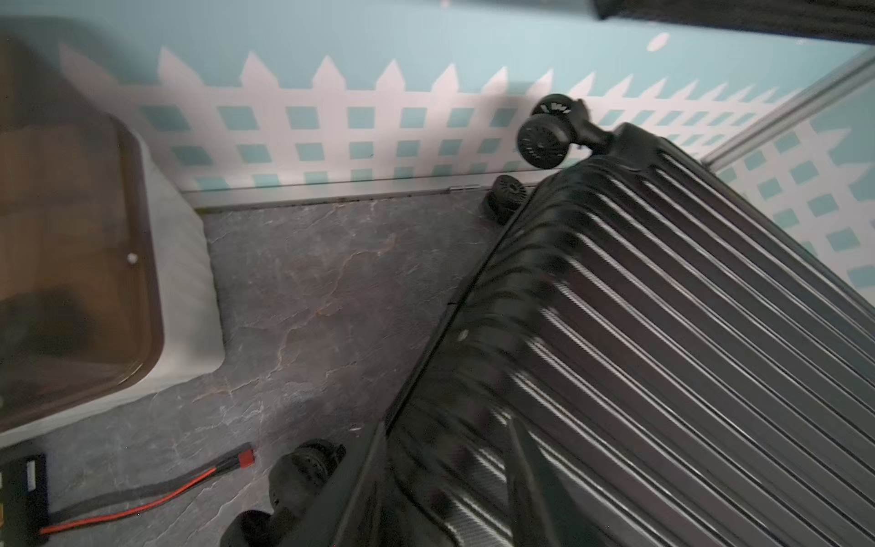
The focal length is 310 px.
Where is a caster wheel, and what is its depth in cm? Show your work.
Pixel: (502, 200)
Opposite edges: (489, 215), (517, 180)
Apparent span = √((517 − 489)² + (215 − 180)²) = 45 px
True span ≈ 6.2 cm
Distance from the camera = focal length × true span ÷ apparent span = 310 × 6.2 ÷ 45 = 42.7 cm
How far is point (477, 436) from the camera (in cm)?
16.1
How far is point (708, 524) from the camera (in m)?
0.170
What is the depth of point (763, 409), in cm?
20.4
